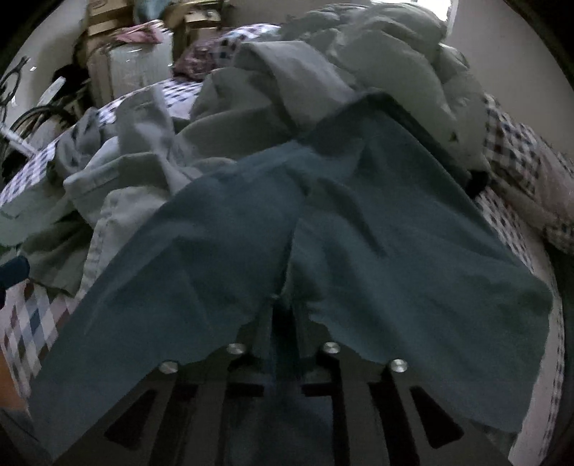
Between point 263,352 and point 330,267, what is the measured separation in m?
0.076

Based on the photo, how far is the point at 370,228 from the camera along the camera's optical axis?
0.156 m

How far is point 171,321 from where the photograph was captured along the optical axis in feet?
0.355

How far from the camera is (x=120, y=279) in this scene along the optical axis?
0.368ft

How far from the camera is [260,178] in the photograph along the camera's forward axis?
0.505ft

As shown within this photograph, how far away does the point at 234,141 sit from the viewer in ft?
0.679

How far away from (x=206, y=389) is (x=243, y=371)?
0.018 m

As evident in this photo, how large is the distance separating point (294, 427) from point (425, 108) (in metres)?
0.334

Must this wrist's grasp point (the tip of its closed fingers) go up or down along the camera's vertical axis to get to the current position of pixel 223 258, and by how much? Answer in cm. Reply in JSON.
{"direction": "up", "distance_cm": 3.0}

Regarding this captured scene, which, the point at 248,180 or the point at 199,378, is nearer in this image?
the point at 199,378

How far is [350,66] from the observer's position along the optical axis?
0.220 metres

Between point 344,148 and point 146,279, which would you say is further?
point 344,148

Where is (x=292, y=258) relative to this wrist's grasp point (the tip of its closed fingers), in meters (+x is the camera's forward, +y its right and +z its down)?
(0.005, 0.005, -0.031)

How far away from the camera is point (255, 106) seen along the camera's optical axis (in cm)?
20.1

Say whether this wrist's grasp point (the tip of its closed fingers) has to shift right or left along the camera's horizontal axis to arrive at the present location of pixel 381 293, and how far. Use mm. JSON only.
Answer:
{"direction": "right", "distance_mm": 61}

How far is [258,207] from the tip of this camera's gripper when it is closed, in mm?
68

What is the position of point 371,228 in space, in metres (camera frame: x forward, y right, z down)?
(0.156, 0.066, -0.015)

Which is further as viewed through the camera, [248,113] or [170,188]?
[248,113]

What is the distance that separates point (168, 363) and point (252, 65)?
303mm

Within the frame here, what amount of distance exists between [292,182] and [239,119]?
0.109m

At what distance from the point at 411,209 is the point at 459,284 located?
78 mm

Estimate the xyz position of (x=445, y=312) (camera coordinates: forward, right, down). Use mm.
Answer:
(118, 112, 44)

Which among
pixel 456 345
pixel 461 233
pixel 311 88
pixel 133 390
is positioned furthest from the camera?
pixel 311 88

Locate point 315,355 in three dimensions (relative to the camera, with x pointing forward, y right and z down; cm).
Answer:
(7.7, 1.3, 4.1)

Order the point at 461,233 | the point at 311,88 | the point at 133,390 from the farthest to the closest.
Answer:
the point at 311,88, the point at 461,233, the point at 133,390

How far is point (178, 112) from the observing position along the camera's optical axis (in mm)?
374

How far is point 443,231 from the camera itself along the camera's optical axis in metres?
0.159
